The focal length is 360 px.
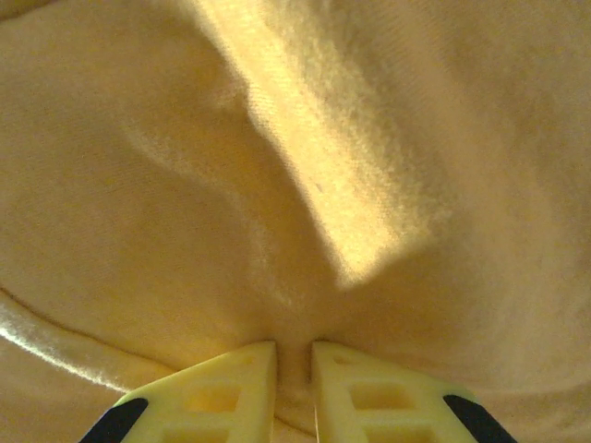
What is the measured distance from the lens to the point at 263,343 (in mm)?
85

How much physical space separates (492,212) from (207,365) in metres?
0.07

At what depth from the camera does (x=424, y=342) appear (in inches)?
3.63

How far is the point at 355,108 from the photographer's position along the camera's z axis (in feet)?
0.22

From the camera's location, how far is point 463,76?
68 millimetres

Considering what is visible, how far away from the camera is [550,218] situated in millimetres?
82

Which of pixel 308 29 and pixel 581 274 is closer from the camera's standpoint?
pixel 308 29

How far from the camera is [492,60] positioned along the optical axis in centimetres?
6.8

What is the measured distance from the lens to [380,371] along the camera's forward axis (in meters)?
0.07

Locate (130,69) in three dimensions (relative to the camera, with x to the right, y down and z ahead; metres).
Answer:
(-0.033, -0.031, 0.073)

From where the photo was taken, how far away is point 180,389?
6.7 cm

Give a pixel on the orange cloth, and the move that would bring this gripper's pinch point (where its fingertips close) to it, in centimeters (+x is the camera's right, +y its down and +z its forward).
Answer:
[305, 185], offset (0.3, -4.3, -1.3)

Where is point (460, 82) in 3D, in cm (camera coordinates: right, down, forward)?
(3.2, -2.7, 6.8)

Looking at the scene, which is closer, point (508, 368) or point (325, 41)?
point (325, 41)

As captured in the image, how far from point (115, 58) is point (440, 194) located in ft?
0.23

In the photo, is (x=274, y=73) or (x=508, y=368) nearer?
(x=274, y=73)

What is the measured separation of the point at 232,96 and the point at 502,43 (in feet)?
0.17

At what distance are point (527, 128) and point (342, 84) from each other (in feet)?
0.14
